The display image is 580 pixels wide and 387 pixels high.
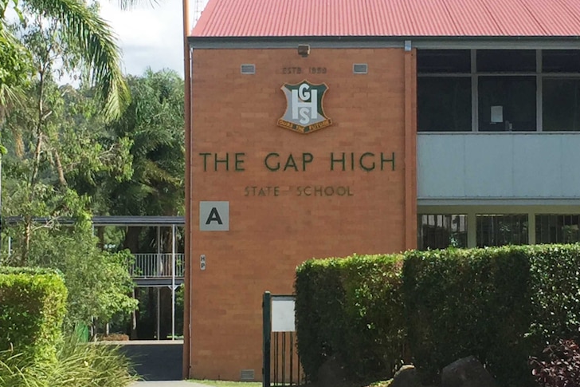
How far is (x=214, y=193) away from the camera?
74.9 feet

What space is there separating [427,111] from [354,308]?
10091 millimetres

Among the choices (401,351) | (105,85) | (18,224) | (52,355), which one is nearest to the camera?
(52,355)

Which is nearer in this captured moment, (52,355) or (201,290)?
(52,355)

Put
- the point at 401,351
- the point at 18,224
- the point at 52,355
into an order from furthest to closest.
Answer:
the point at 18,224
the point at 401,351
the point at 52,355

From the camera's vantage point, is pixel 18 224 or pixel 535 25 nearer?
pixel 535 25

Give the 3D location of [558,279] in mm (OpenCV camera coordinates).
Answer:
(3207, 1029, 12488)

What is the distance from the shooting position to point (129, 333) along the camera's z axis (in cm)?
4758

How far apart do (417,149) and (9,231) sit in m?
14.4

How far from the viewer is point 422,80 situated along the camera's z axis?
81.7 ft

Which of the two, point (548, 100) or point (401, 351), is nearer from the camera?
point (401, 351)

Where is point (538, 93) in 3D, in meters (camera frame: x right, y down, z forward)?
(5.89, -2.36, 24.76)

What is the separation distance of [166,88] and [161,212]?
6550 millimetres

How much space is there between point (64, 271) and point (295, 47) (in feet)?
37.8

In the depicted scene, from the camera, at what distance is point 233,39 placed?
75.2 ft

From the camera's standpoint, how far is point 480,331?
43.6 feet

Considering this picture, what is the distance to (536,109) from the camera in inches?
975

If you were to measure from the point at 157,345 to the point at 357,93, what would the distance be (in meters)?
16.2

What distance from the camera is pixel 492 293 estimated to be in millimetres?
13041

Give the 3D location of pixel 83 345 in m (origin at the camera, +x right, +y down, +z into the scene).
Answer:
(-2.61, 1.92, 13.22)

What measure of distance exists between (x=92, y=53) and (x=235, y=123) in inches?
134

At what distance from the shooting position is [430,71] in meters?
24.9

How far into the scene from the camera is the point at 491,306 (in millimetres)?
13065
